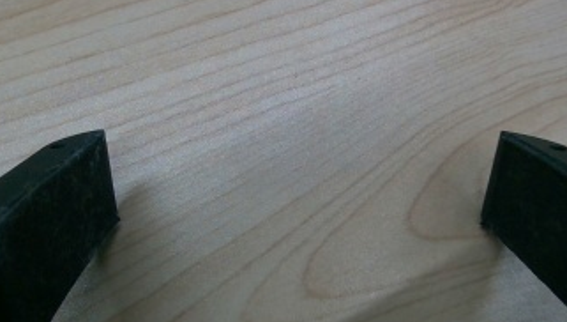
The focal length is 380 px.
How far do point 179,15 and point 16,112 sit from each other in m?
0.06

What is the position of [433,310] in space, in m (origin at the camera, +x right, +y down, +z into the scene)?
(0.034, 0.034, 0.089)

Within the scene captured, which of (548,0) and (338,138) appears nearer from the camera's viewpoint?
(338,138)

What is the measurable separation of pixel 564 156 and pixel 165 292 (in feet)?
0.28

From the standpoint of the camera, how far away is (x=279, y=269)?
0.09m

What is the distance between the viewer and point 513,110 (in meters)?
0.11

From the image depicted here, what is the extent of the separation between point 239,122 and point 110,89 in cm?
3.9

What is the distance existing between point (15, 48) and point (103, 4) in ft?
0.10

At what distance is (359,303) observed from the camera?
0.292ft

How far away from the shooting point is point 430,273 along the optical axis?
0.303 feet

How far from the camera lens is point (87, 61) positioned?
0.11 meters

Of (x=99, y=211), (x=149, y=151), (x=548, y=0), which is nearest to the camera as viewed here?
(x=99, y=211)

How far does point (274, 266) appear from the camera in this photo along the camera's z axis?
91 millimetres

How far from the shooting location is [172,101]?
0.345ft

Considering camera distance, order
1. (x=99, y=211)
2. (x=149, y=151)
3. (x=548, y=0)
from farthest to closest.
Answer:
(x=548, y=0), (x=149, y=151), (x=99, y=211)

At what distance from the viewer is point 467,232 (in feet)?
0.32

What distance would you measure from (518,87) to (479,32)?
21 millimetres

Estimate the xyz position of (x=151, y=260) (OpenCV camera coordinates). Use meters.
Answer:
(-0.031, 0.023, 0.090)

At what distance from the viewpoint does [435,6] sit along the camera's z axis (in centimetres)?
12.3

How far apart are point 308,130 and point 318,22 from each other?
0.04m

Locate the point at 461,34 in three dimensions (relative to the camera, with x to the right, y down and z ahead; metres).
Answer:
(0.055, -0.039, 0.119)

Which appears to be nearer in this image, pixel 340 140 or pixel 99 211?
pixel 99 211

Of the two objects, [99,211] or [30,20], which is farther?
[30,20]
